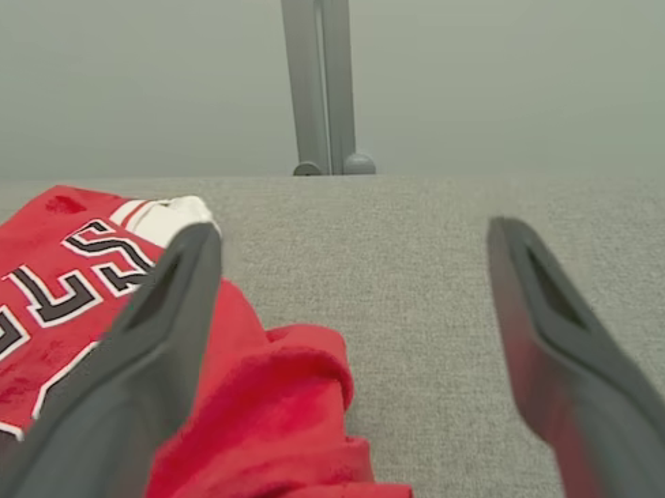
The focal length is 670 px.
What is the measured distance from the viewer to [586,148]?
2.243 ft

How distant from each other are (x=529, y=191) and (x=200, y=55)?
38.8 cm

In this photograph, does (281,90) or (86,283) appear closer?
(86,283)

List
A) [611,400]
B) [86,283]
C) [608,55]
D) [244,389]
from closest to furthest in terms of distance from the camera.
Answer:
[611,400] → [244,389] → [86,283] → [608,55]

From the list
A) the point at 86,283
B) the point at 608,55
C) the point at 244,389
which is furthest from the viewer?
the point at 608,55

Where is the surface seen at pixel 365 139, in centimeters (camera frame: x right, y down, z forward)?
(3.5, -11.6, 70.4)

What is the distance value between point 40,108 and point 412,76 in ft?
1.348

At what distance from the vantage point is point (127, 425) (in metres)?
0.077

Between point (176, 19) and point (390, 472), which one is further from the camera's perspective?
point (176, 19)

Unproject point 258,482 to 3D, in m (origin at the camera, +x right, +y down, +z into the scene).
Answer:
(-0.020, 0.064, 0.189)

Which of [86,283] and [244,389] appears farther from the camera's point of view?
[86,283]

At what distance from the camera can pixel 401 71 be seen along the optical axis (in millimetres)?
661

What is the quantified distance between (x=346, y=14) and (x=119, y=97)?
26.3 cm

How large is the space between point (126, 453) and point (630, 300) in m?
0.311

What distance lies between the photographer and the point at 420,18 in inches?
24.88

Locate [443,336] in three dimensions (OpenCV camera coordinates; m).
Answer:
(0.052, 0.041, 0.318)

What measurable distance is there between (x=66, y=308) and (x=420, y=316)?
0.162 m

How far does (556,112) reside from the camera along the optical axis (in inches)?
26.25

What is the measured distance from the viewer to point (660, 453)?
71 mm

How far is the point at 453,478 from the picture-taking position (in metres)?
0.255

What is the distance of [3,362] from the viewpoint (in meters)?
0.265

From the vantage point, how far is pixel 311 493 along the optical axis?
0.184 metres

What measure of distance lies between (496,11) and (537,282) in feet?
1.931
